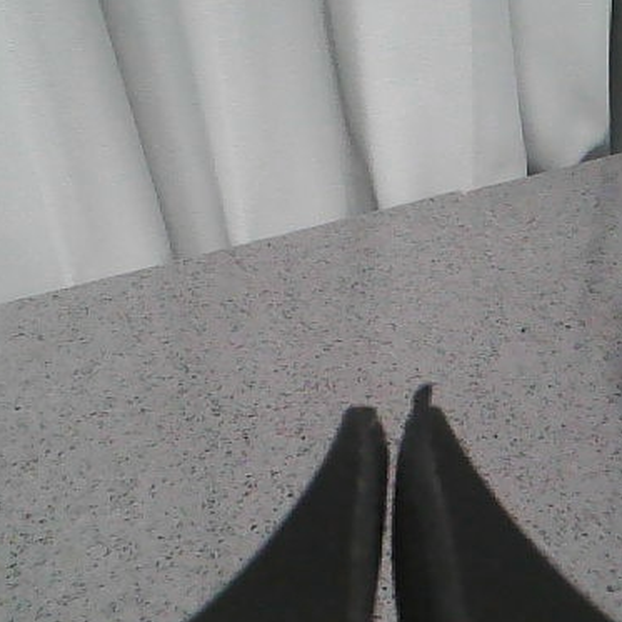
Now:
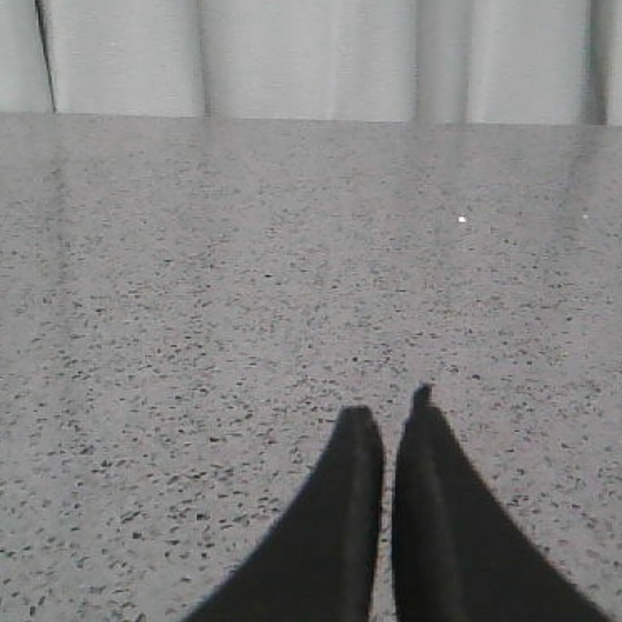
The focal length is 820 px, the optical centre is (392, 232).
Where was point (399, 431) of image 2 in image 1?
on the gripper
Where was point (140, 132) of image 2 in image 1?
out of view
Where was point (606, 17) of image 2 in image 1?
[354, 100]
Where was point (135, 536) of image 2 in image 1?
out of view
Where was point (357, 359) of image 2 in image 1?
out of view
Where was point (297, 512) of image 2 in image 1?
on the gripper
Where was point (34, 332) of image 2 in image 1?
out of view
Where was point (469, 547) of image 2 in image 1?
on the gripper
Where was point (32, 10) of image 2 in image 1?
out of view
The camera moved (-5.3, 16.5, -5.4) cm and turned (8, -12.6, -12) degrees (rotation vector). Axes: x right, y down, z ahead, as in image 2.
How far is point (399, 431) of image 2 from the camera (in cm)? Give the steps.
Match in image 1: it moves with the camera, so can't triangulate
Estimated depth ≈ 10.2 cm
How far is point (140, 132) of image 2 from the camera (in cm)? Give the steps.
Match in image 1: out of view, so can't triangulate
Estimated depth ≈ 56.7 cm
